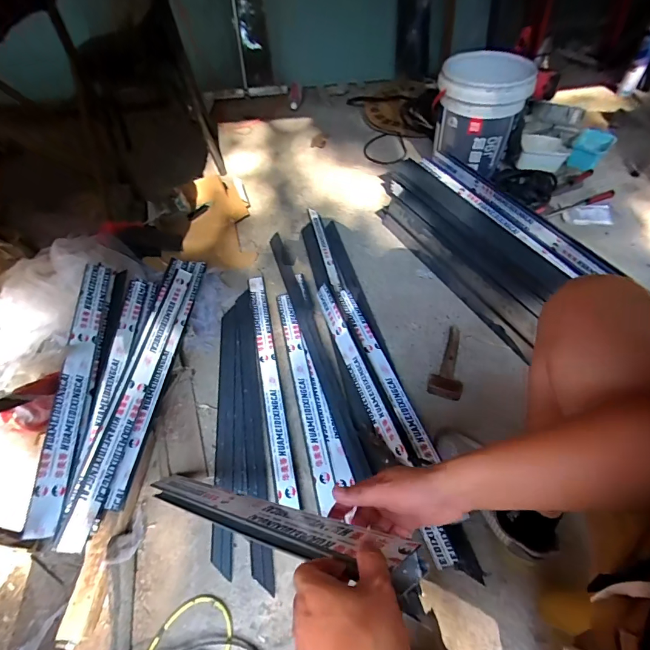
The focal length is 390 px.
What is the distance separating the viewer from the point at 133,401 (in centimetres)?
89.5

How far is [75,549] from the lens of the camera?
0.715 meters

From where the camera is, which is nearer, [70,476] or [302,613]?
[302,613]

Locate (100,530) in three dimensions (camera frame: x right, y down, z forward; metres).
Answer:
(-0.455, 0.418, 0.788)

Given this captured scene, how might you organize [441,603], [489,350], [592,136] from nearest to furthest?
[441,603], [489,350], [592,136]

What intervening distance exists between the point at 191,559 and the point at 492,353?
837mm

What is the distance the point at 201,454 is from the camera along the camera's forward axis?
0.902 meters

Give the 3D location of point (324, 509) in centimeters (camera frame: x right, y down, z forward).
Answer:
(-0.2, 38.5, 80.9)

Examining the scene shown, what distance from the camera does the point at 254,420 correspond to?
3.053ft

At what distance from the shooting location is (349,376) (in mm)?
976

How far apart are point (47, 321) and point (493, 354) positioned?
1.169 m

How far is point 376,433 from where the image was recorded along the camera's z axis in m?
0.869

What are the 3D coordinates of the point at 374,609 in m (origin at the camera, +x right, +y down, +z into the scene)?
(0.038, 0.220, 0.300)

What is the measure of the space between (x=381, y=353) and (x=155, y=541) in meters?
0.653

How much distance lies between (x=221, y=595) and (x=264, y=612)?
88 millimetres

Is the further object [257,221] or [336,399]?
[257,221]

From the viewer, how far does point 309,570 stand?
359 mm

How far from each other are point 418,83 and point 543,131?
102.1 centimetres

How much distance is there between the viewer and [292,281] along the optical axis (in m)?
1.204

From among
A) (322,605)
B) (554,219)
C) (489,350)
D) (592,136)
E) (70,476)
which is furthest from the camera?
(592,136)

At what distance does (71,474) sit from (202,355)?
0.403 metres

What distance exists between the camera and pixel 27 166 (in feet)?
4.579

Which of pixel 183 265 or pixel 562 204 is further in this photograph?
pixel 562 204
